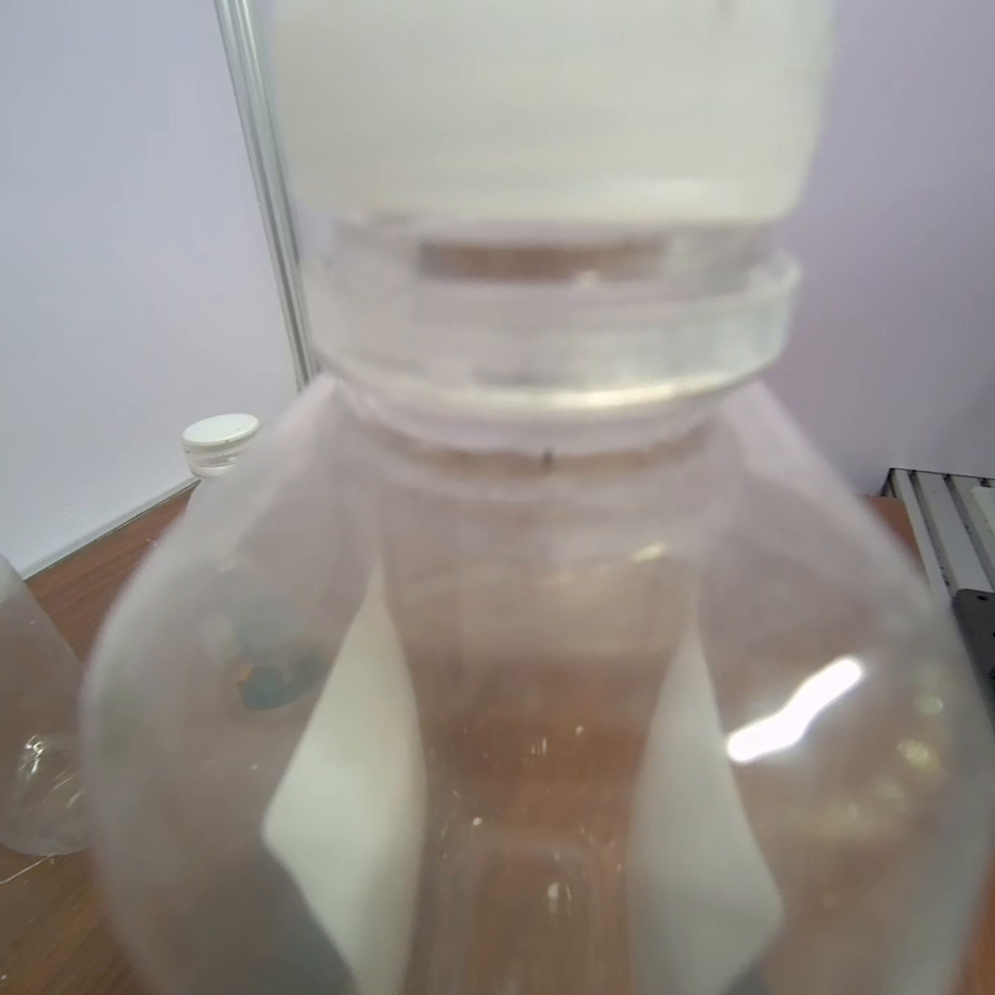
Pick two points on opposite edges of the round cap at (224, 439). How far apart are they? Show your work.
Actual span ≈ 4.0 cm
Edge pixels: (185, 459), (260, 422)
Span in pixels = sqrt((260 - 185)^2 + (459 - 422)^2) = 84 px
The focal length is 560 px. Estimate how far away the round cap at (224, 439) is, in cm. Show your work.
Depth = focal length * actual span / span in pixels = 560 * 4.0 / 84 = 26.7 cm
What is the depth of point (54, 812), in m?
0.280
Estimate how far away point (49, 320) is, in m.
0.478
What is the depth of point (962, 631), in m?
0.362
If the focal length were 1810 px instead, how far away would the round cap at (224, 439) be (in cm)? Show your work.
Depth = focal length * actual span / span in pixels = 1810 * 4.0 / 84 = 86.2 cm
